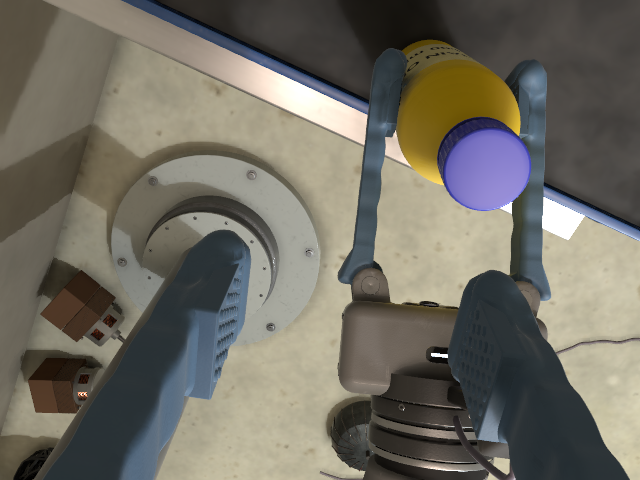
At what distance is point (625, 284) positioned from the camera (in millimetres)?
1565

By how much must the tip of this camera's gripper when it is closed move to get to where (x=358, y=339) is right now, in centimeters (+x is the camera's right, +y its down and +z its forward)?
(0.9, 2.9, 11.4)

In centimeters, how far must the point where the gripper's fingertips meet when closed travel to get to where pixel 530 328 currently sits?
5.0

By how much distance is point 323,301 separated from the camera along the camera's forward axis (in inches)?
64.29

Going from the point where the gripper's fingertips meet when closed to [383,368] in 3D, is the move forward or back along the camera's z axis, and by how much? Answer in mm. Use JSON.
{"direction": "forward", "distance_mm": 112}

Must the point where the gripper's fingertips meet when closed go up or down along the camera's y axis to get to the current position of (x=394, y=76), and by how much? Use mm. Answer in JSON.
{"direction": "up", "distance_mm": 103}

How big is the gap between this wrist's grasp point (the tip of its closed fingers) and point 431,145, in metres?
0.120

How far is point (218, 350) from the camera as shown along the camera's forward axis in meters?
0.142

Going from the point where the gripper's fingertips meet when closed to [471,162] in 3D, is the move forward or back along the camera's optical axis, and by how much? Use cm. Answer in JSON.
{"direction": "forward", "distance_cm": 5.7}

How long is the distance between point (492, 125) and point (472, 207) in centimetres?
3.3

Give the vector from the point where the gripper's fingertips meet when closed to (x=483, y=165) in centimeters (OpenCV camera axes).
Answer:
(5.4, -4.7, 5.7)

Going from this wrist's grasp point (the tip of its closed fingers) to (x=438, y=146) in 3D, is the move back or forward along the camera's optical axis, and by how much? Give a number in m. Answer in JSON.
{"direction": "forward", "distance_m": 0.088}

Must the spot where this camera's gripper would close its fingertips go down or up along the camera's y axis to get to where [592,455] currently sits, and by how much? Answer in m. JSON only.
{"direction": "down", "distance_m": 0.021}

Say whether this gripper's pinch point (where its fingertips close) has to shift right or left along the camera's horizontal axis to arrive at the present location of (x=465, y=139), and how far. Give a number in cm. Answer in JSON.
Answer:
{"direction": "right", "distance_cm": 4.6}

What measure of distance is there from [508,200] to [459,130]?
0.034 m

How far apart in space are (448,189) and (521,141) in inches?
1.28

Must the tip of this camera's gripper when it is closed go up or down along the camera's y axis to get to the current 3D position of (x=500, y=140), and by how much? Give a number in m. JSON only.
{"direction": "up", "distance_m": 0.056}

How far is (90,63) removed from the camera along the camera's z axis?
4.255 feet

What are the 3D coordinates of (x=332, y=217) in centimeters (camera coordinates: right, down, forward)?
(3.2, -5.7, 153.8)

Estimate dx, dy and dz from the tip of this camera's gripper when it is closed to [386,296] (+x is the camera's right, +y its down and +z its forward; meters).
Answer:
(0.024, 0.010, 0.126)
